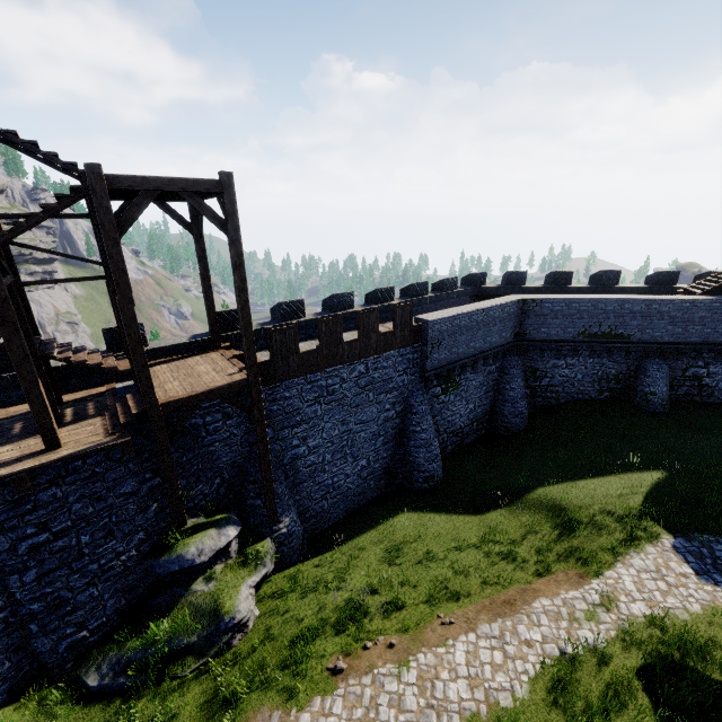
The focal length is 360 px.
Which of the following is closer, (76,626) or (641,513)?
(76,626)

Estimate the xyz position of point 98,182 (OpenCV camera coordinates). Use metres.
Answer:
(-5.91, -4.03, 8.13)

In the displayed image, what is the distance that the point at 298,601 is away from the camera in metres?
12.2

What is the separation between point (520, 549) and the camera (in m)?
14.1

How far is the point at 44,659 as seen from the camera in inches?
373

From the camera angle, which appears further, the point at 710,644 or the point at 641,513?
the point at 641,513

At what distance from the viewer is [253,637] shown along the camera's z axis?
1113cm

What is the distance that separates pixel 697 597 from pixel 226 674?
14.2 meters

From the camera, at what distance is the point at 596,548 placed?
13266 mm

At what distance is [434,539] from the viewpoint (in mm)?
15430

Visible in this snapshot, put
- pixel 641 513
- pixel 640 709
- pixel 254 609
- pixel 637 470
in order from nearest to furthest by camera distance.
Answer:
pixel 640 709 → pixel 254 609 → pixel 641 513 → pixel 637 470

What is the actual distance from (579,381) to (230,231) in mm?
22774

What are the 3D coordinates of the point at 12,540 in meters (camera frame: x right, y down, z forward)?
(-8.53, 4.41, 8.85)

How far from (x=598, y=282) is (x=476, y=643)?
2363 cm

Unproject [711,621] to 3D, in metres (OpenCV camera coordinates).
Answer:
(10.02, 7.44, 10.33)

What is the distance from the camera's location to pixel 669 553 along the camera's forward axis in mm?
12539

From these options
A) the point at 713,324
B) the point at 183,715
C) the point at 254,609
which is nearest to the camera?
the point at 183,715

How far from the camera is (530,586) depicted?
40.2 ft

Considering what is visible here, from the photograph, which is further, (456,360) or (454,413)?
(454,413)

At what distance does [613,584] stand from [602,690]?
3.57m

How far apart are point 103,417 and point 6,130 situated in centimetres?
757

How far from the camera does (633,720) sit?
327 inches

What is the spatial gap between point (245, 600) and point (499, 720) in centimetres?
760
